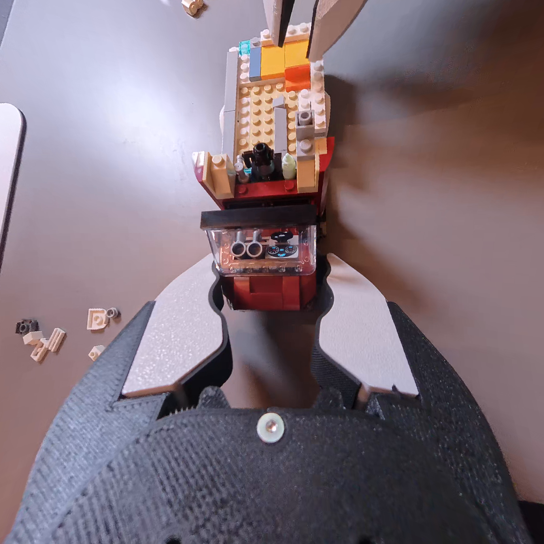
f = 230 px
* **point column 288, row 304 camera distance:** 0.109 m
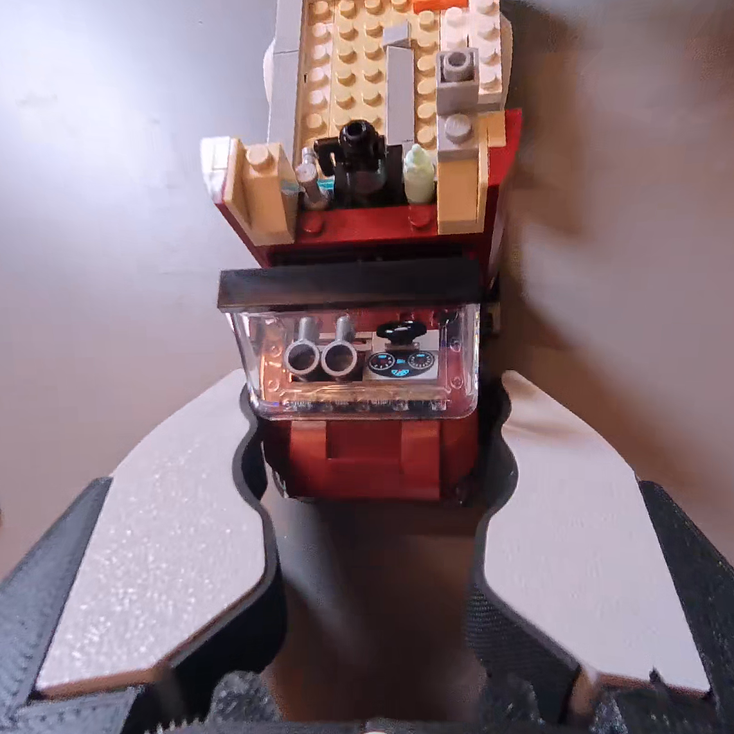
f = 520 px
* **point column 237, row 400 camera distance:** 0.112 m
